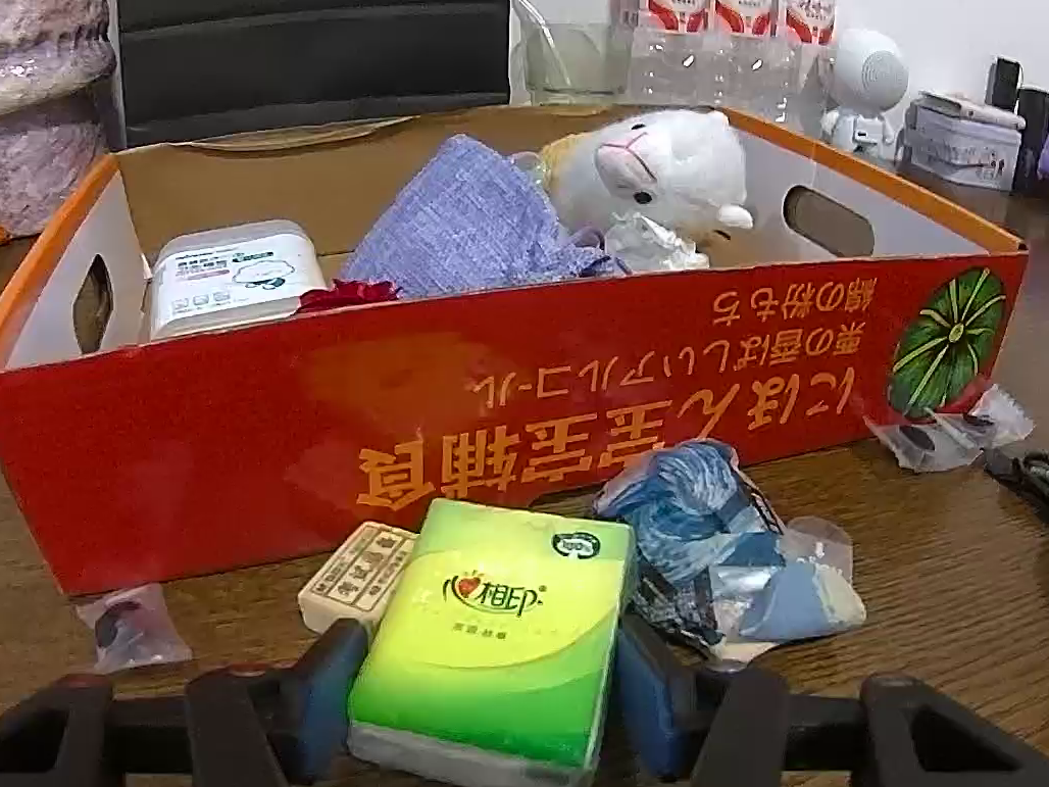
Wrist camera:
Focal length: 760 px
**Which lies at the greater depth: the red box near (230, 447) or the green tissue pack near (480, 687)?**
the red box

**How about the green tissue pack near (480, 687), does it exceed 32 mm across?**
yes

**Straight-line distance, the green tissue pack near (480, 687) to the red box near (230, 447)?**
3.2 in

